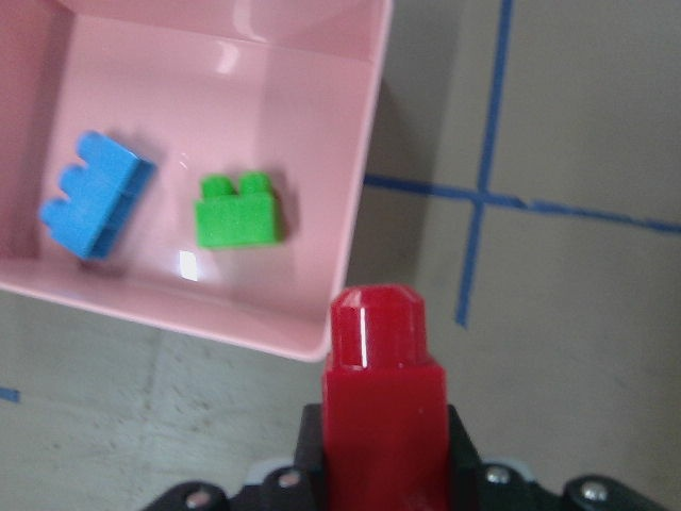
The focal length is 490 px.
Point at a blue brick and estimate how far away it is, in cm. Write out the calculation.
Position in the image: (86, 220)
Edge pixels: (66, 247), (121, 146)
Size in the image = sqrt((121 - 66)**2 + (247 - 146)**2) = 115 px
True size ~ 9.3 cm
Depth = focal length * true size / size in the image = 490 * 9.3 / 115 = 39.6 cm
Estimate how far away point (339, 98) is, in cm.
41.4
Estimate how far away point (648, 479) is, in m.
0.386
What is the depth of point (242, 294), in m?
0.418
